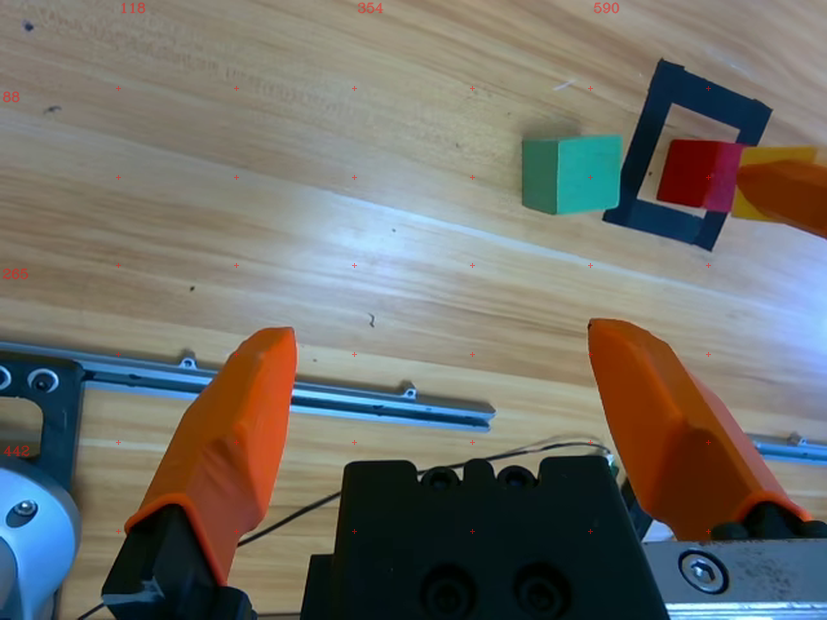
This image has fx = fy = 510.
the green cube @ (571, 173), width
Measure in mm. 55 mm
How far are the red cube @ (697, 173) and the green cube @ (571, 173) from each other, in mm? 98 mm
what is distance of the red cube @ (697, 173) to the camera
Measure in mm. 312 mm
